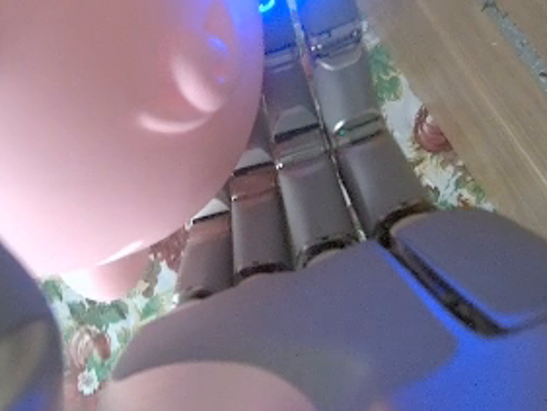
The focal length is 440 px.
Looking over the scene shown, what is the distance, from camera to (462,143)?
1.713ft

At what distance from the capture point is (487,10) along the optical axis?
31.5 cm

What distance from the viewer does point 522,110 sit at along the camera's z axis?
0.359 meters

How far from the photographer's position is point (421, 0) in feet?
1.300

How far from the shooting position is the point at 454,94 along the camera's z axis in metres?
0.456

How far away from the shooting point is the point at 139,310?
0.597 m

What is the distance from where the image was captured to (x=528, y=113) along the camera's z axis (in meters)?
0.353

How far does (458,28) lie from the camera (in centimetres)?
36.6

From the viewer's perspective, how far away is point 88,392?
60.5cm
